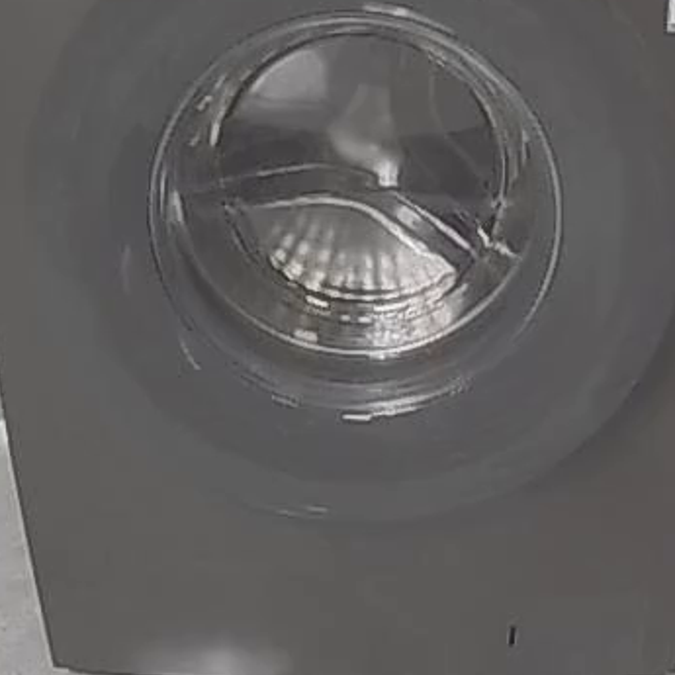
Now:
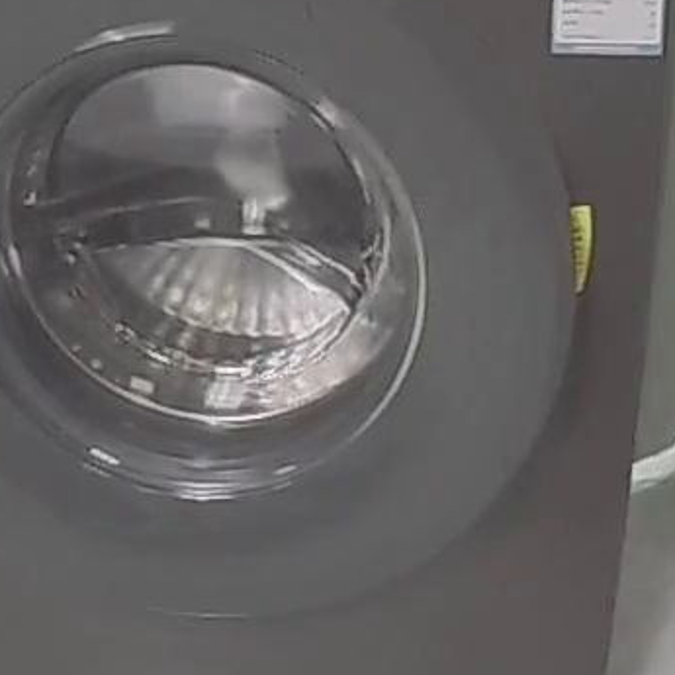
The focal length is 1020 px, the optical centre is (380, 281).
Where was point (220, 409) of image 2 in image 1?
[367, 345]
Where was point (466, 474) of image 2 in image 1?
[591, 389]
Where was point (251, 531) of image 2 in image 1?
[395, 454]
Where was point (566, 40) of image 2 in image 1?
out of view
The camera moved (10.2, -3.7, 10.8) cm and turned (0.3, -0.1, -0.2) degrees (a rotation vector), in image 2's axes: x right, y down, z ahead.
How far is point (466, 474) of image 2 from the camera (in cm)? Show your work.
Same point in image 1: (591, 389)
Lens distortion: small
Without the rotation = (591, 389) rotated by (-0.3, 0.1, 0.2) degrees = (593, 395)
Disparity in x = 593 - 466 = 127 px
Pixels from centre = 593 - 380 = 213 px
Depth = (focal length × move right - pixels from centre × move ahead) / disparity = (1020 × 10.2 - 213 × 10.8) / 127 = (10404 - 2300.4) / 127 = 8103.6 / 127 = 63.8 cm
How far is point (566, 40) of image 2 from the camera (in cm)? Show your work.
Same point in image 1: out of view, so can't triangulate
Depth by eye ≈ 57.9 cm
